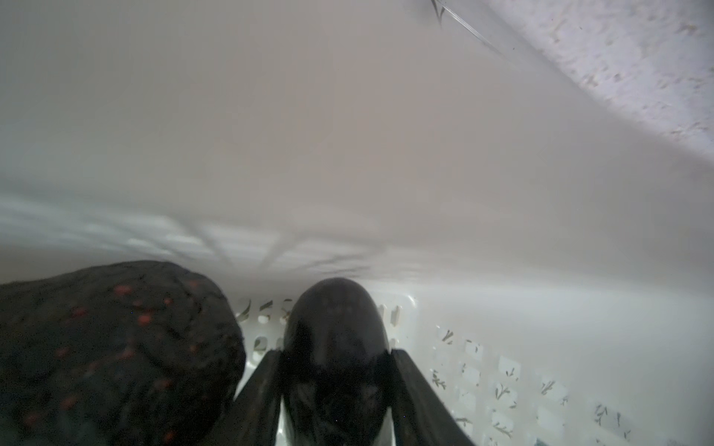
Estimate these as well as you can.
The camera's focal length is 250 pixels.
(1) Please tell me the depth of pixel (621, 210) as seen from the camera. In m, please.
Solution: Looking through the camera, pixel (621, 210) is about 0.192 m away.
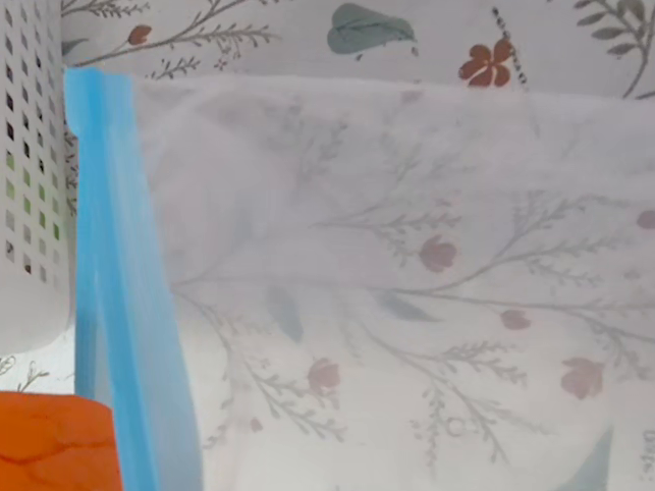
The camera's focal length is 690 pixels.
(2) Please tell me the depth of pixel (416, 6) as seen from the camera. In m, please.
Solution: Looking through the camera, pixel (416, 6) is about 0.269 m away.
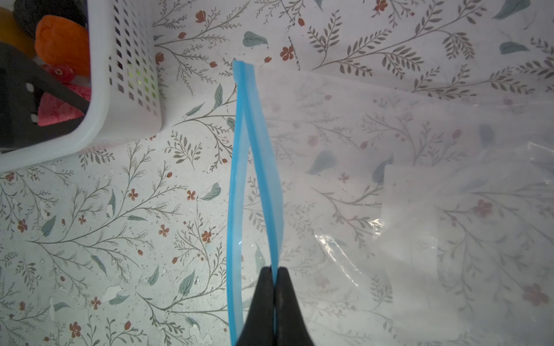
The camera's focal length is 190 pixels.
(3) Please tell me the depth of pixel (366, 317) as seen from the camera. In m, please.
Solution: Looking through the camera, pixel (366, 317) is about 0.190 m away.
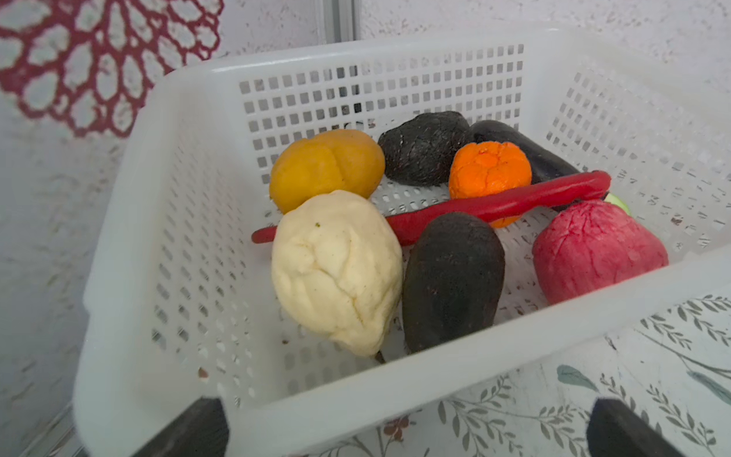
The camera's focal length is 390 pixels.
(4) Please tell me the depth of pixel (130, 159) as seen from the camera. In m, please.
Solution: Looking through the camera, pixel (130, 159) is about 0.201 m away.
